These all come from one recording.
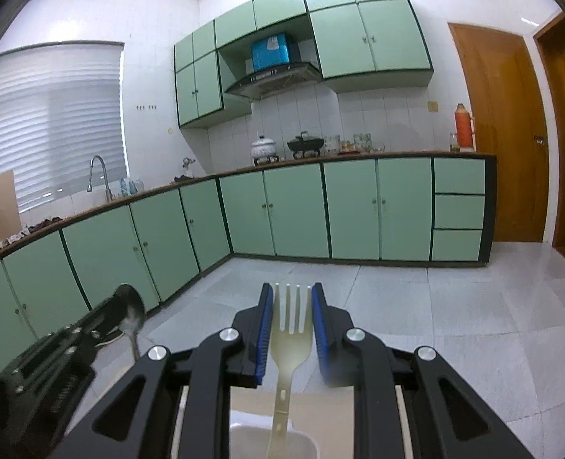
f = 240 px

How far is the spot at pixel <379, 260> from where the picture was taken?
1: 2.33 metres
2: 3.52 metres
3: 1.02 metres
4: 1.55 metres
4
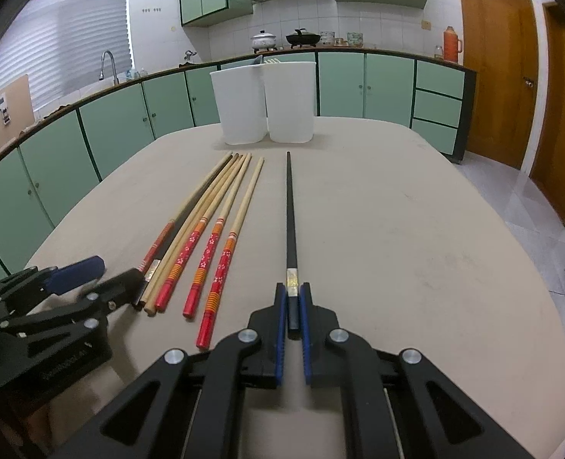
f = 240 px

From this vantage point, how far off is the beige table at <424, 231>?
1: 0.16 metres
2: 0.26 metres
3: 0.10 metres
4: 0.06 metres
1
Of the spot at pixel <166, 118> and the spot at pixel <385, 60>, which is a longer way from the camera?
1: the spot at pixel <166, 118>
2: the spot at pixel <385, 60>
1
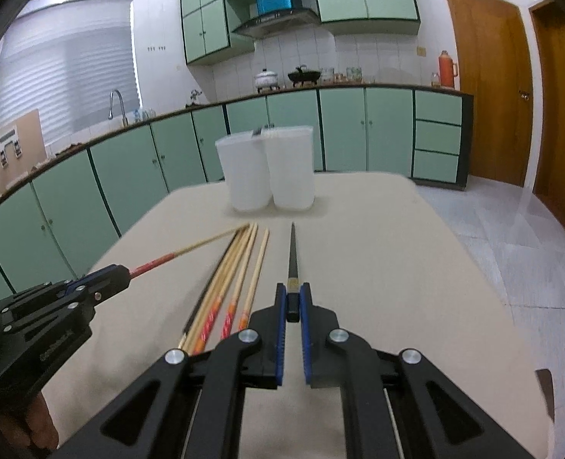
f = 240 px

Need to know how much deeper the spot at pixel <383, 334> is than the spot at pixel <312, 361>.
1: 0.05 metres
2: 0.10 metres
2
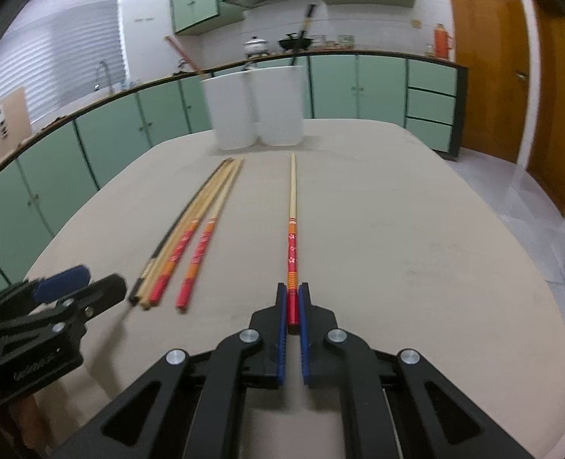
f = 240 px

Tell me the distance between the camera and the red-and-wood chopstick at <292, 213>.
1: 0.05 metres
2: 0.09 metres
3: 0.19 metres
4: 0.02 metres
3
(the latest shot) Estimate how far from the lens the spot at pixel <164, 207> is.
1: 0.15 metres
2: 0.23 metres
2
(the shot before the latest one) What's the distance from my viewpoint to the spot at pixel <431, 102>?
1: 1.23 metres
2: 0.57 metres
1
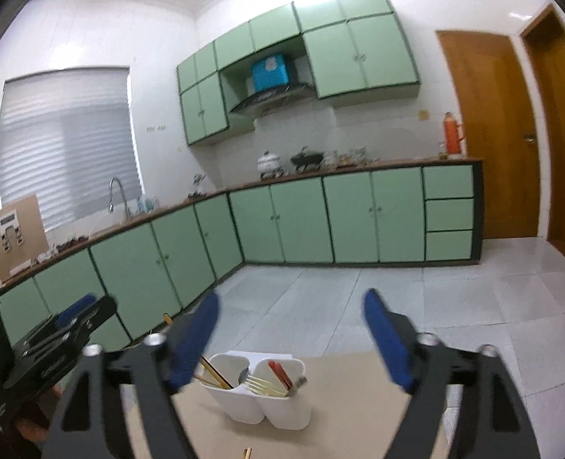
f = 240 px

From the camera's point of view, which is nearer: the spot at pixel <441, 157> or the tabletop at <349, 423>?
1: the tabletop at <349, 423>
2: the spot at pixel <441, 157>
1
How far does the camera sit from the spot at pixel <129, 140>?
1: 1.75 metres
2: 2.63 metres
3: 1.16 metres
1
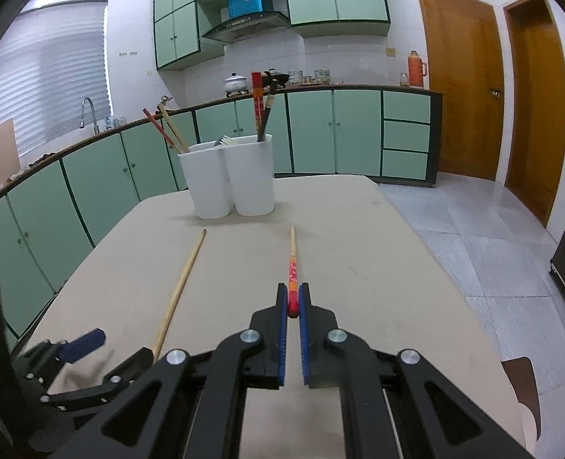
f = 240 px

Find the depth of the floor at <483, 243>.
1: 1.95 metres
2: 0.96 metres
2
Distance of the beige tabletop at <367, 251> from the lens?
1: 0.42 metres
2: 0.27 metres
2
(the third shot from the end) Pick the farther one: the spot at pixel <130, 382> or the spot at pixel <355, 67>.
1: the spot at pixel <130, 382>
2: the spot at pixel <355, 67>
2
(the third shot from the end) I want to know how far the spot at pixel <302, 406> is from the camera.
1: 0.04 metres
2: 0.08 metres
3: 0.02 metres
2
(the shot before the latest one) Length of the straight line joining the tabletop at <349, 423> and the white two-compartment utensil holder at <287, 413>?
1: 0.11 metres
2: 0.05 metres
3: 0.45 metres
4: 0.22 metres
1
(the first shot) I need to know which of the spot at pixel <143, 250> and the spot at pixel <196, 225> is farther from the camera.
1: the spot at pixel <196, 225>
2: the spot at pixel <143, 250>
1
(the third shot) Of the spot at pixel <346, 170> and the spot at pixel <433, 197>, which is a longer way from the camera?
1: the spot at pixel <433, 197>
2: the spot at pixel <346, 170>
2
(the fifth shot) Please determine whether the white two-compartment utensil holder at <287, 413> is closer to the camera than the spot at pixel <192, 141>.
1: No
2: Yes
2
